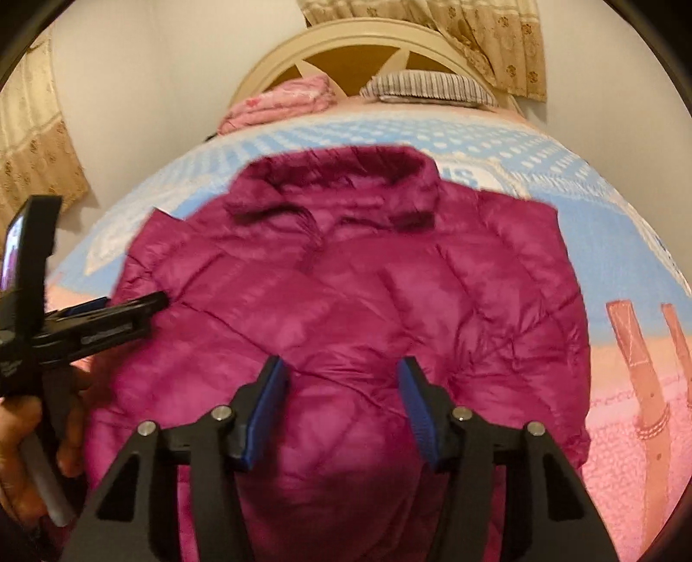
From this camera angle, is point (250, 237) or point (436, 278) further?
point (250, 237)

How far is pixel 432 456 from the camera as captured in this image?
0.064 m

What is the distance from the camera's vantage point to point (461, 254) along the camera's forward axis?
0.162 m

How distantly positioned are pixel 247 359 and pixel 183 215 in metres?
0.362

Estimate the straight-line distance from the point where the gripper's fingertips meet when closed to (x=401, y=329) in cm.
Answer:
3.9

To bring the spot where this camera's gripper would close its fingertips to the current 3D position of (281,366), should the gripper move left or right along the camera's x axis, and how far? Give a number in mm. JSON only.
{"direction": "left", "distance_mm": 25}

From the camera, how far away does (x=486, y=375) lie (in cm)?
11.8

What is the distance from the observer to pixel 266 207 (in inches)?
9.61

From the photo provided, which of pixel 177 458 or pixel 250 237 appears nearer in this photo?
pixel 177 458

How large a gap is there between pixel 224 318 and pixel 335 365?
0.081 metres

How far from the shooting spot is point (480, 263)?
5.95 inches

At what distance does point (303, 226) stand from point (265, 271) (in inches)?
2.97

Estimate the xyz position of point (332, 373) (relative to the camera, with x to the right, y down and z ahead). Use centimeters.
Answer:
(-0.3, 3.8, 12.3)

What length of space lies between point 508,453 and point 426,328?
0.288 feet

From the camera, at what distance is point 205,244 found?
0.220m

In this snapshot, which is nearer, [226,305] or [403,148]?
[226,305]

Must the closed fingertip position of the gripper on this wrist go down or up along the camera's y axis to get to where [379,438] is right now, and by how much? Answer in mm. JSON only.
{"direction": "down", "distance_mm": 25}

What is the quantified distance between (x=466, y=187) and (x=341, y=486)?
302 millimetres

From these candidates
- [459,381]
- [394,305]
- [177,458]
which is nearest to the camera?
[177,458]

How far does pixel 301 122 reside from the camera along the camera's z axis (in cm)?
80.7

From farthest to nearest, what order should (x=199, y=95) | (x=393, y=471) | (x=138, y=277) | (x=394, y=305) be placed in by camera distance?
(x=199, y=95) → (x=138, y=277) → (x=394, y=305) → (x=393, y=471)

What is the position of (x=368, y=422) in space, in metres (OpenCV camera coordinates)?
(0.013, 0.056, 0.106)

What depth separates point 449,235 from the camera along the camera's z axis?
18.6cm

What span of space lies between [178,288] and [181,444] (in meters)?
0.161

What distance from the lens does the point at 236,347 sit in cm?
14.3

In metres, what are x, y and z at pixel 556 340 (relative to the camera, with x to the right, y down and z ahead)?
(0.123, 0.026, 0.110)

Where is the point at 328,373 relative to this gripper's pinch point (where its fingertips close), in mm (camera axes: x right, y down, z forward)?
(-6, 1, -6)
